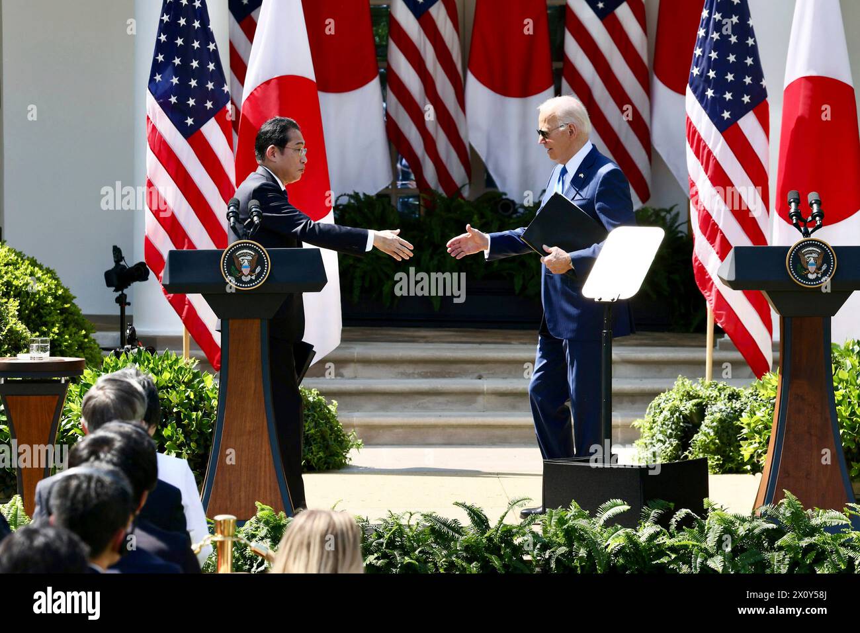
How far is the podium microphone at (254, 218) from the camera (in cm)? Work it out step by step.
Edge pixels: (257, 200), (249, 237)
Actual span across the line of sight: about 18.0 cm
Span in pixels = sqrt((257 - 249)^2 + (237 - 200)^2) = 38 px
Focal length: about 2250 px
Distance from the camera = focal length * actual span / span in pixels = 2250 * 18.0 / 38 = 1065.8 cm
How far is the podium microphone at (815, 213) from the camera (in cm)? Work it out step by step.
Edge pixels: (812, 191), (814, 232)
Actual span across the line of sight: about 20.2 cm
Span in pixels = sqrt((814 - 812)^2 + (232 - 191)^2) = 41 px
Distance from the camera = focal length * actual span / span in pixels = 2250 * 20.2 / 41 = 1108.5 cm
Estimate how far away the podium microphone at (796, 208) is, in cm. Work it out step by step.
Edge pixels: (791, 190), (797, 227)
Actual span across the line of sight: about 18.5 cm
Span in pixels = sqrt((797 - 791)^2 + (227 - 190)^2) = 37 px
Distance from the camera = focal length * actual span / span in pixels = 2250 * 18.5 / 37 = 1125.0 cm
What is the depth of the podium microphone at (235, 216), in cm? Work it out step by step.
Edge pixels: (231, 198), (237, 240)
Actual span across the line of sight: about 20.5 cm
Span in pixels = sqrt((237 - 231)^2 + (240 - 198)^2) = 42 px
Distance from the camera = focal length * actual span / span in pixels = 2250 * 20.5 / 42 = 1098.2 cm
